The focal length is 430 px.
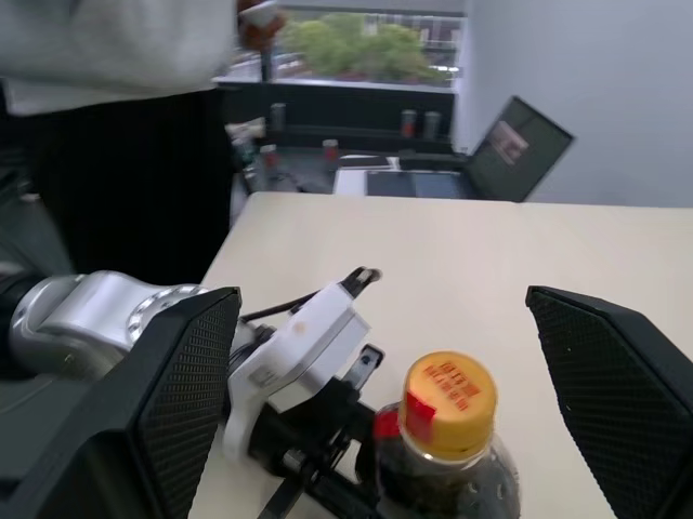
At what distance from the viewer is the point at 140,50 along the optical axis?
50.6 centimetres

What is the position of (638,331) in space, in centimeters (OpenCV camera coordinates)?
(5.1, 1.2, 7.2)

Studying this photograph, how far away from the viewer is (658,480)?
0.205 feet

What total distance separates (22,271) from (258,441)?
196mm

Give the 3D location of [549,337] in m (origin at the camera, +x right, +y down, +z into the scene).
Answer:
(0.047, 0.018, 0.095)

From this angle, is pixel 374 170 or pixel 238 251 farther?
pixel 374 170

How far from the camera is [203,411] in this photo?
7.8cm

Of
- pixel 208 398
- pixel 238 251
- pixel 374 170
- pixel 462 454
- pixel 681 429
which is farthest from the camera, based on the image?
pixel 374 170

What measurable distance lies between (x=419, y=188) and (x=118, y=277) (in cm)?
79.7

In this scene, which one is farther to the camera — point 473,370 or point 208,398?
point 473,370

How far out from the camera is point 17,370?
254 millimetres

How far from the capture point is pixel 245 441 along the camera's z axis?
213mm

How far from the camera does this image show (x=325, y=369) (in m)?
0.18

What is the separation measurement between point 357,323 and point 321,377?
0.100 ft

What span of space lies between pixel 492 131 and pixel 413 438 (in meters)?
0.96

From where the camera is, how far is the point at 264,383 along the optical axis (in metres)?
0.19

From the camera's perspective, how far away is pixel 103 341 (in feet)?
0.79

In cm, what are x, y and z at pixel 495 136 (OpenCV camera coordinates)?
(35.3, -28.1, 96.7)

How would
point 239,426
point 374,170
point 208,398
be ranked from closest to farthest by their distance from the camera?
point 208,398 → point 239,426 → point 374,170

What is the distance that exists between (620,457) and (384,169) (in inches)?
39.48

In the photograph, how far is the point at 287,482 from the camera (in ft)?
0.71

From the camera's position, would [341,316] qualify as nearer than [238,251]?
Yes

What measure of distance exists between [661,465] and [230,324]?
0.08m
